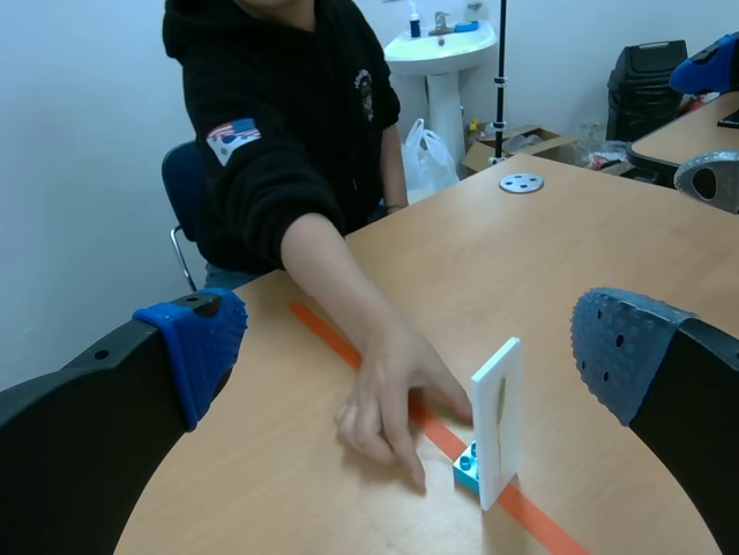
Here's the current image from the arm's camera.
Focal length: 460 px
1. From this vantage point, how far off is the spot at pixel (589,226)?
674 mm
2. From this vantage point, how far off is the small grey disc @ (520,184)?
815 mm
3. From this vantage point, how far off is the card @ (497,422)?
309 mm
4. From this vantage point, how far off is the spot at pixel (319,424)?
445 mm
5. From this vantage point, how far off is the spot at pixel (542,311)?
534 mm
